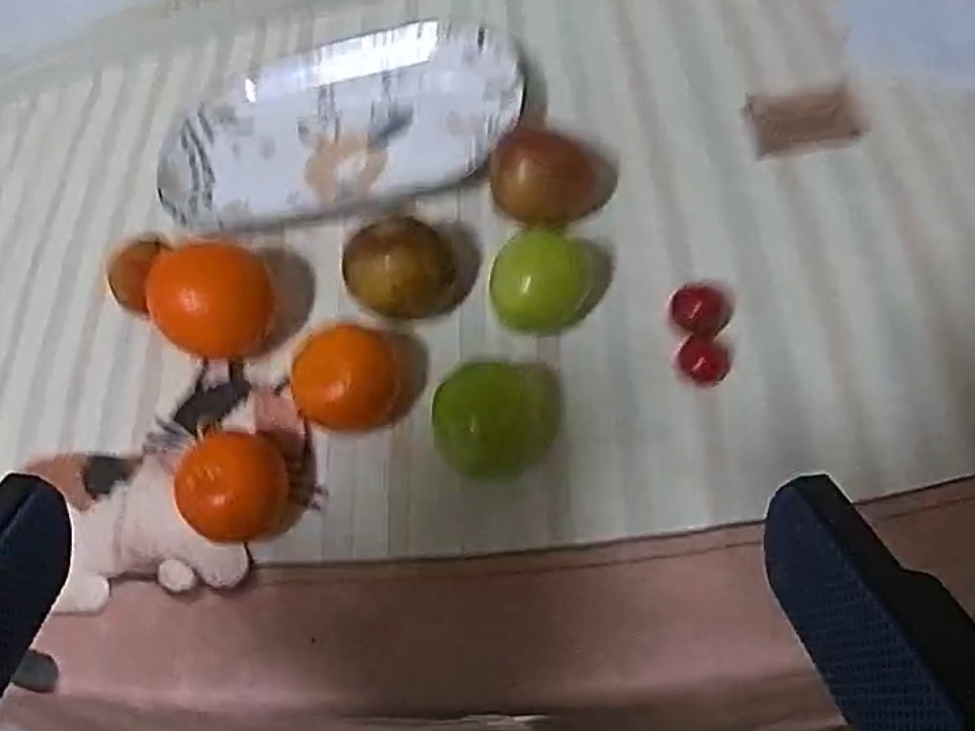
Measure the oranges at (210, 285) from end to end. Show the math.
True span ~ 7.1 cm
Edges: (210, 242), (210, 362)
Span in pixels = 362 - 242 = 120 px
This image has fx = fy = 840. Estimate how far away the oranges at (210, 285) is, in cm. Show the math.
Distance from the camera = focal length * true span / span in pixels = 840 * 7.1 / 120 = 49.7 cm
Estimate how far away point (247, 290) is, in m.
0.48
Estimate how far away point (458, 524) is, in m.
0.41
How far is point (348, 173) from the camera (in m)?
0.57
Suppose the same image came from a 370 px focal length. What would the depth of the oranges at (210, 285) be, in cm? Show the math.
Distance from the camera = focal length * true span / span in pixels = 370 * 7.1 / 120 = 21.9 cm
